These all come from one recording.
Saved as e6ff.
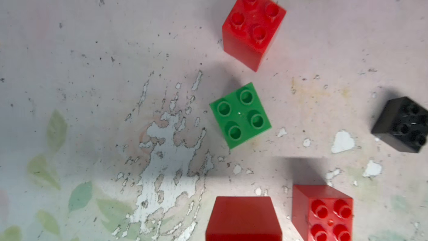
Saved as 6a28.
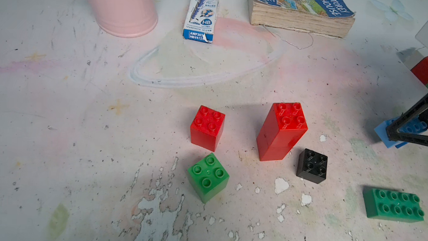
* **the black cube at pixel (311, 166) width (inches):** 1.4
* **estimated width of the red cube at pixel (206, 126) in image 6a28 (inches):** 1.4
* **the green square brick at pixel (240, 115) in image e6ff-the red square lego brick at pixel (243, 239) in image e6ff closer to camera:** red square lego brick
